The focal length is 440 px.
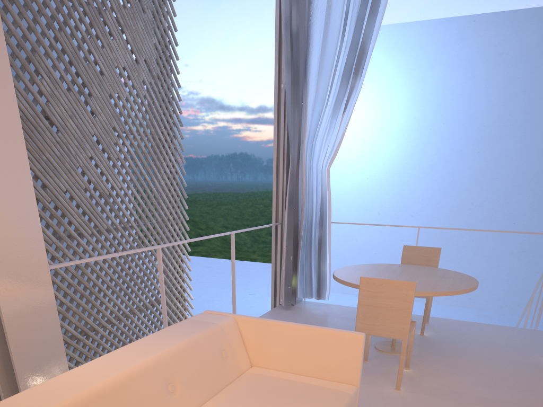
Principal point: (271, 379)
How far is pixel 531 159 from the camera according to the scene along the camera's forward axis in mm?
6904

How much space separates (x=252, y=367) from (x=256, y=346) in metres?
0.07

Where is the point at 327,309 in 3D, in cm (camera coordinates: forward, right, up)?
(267, 35, 43)

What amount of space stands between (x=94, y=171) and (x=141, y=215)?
2.23 ft

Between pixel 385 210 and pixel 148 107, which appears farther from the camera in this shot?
pixel 385 210

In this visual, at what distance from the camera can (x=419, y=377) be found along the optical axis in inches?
69.2

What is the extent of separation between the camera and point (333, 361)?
3.94 feet

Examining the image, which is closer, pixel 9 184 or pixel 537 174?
pixel 9 184

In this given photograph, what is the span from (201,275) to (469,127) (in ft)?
20.3

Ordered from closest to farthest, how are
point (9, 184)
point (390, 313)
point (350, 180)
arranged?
point (9, 184), point (390, 313), point (350, 180)

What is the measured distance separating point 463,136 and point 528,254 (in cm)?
223

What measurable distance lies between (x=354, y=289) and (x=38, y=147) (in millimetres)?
6797

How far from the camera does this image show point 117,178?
3637 mm

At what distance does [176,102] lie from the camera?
4296 mm

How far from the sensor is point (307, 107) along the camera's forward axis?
2.31m

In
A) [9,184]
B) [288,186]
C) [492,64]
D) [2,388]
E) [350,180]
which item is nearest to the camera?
[9,184]

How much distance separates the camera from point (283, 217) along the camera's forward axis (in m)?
2.55

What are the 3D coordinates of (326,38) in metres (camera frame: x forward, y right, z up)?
(2.12, 0.27, 1.66)

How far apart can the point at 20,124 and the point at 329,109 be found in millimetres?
1779

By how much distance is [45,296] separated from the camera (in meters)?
1.10

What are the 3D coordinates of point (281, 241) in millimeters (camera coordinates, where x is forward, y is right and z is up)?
(2617, 62, 822)

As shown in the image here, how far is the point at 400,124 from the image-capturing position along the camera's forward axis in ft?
24.5

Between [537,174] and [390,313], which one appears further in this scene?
[537,174]
